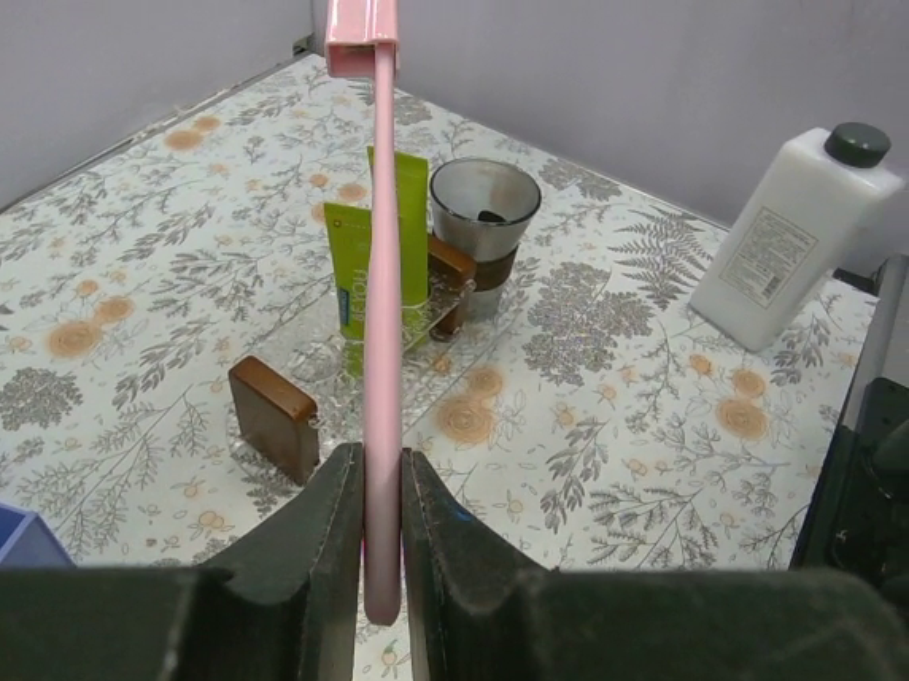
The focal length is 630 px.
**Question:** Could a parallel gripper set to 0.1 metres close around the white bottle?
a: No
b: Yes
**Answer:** b

